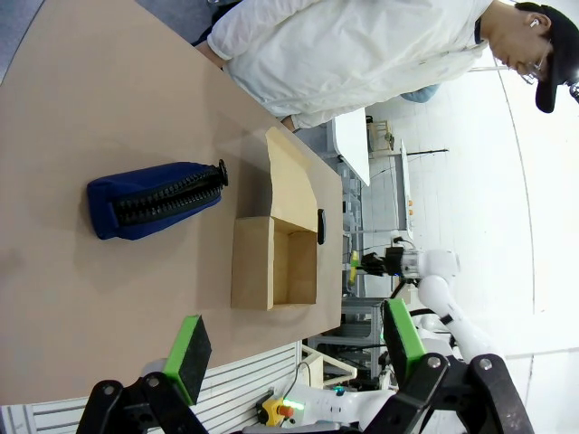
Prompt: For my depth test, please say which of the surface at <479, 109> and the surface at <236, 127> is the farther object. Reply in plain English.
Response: Between the surface at <236, 127> and the surface at <479, 109>, the one that lies farther from the camera is the surface at <479, 109>.

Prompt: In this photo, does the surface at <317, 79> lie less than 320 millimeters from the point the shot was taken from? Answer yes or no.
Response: No.

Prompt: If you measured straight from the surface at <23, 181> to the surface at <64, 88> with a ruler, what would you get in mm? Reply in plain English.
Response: The surface at <64, 88> lies at a distance from the surface at <23, 181> of about 133 millimeters.

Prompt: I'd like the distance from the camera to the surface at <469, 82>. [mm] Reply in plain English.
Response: The camera sees the surface at <469, 82> at a depth of 4117 millimeters.

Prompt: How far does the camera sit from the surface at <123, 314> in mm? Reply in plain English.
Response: The surface at <123, 314> appears at a camera distance of 402 millimeters.

